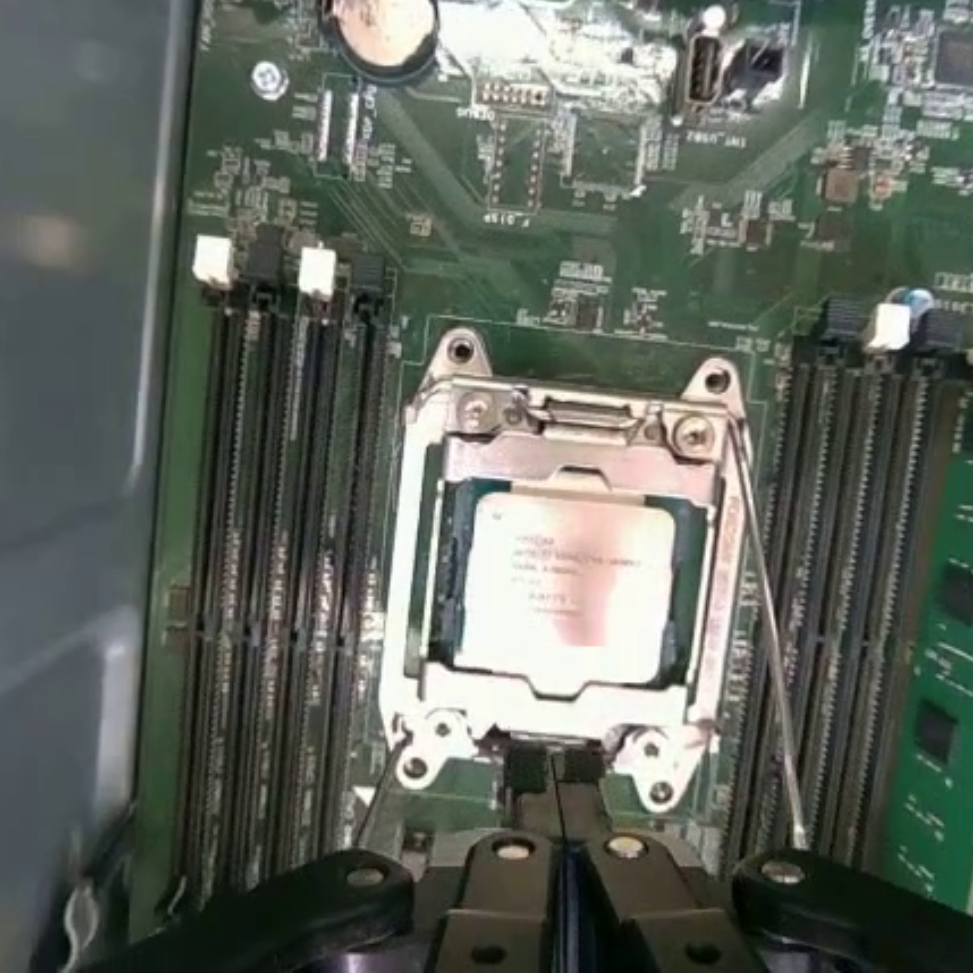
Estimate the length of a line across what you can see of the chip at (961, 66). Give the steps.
True span ≈ 1.2 cm
Opposite edges: (961, 30), (961, 87)
Span in pixels = 87 − 30 = 57 px
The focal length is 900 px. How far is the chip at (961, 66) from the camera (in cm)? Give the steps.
Distance = focal length × true span ÷ span in pixels = 900 × 1.2 ÷ 57 = 18.9 cm
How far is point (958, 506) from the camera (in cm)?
18.6
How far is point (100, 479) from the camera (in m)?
0.172
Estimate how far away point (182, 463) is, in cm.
19.4
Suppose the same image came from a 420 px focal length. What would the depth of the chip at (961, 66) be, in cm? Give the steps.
Distance = focal length × true span ÷ span in pixels = 420 × 1.2 ÷ 57 = 8.8 cm
